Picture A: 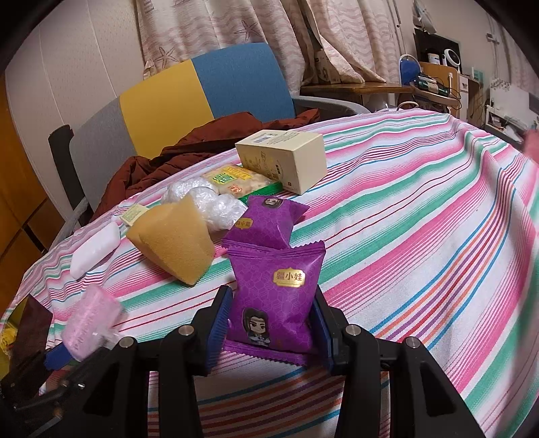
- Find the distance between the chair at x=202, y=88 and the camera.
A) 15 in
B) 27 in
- B
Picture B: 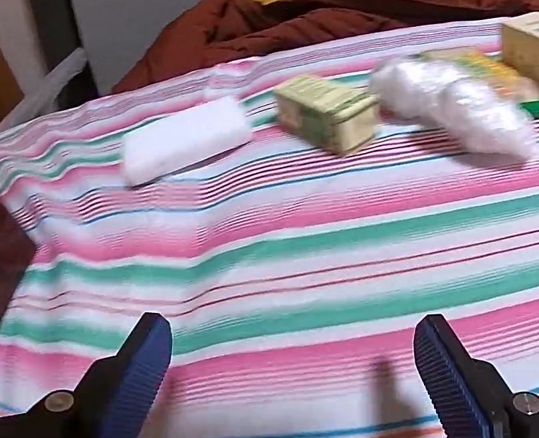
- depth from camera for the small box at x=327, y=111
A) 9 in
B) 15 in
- A
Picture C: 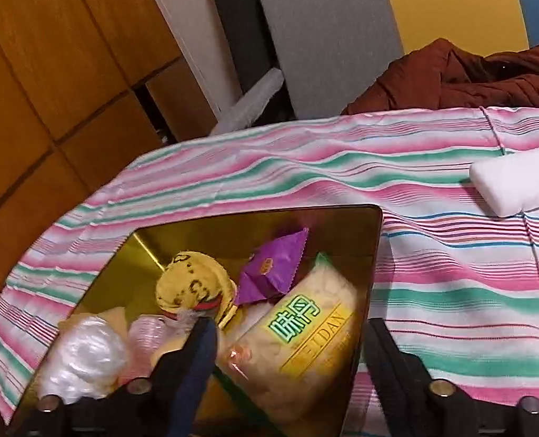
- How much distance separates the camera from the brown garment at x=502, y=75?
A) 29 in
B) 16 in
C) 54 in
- B
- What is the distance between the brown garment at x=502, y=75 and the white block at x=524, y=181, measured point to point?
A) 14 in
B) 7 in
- A
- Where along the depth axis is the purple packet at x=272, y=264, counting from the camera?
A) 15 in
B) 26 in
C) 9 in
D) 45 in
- C
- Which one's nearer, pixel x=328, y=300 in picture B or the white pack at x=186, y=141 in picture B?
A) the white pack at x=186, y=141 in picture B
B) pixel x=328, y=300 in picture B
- B
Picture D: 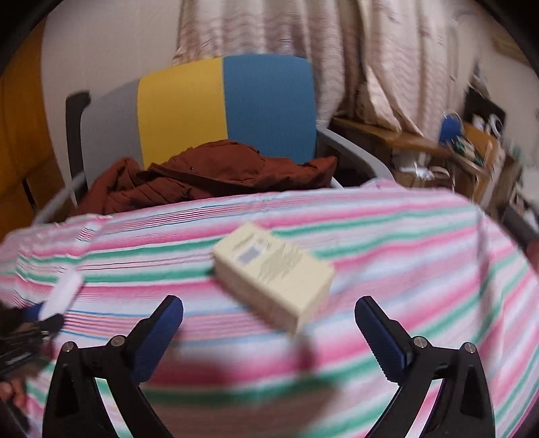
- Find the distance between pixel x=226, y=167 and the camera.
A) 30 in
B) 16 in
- B
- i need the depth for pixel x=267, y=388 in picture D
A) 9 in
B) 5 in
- B
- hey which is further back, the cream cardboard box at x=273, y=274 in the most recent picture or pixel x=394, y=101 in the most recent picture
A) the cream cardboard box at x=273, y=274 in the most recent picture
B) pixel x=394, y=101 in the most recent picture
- B
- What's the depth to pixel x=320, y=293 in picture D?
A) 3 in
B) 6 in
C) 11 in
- B
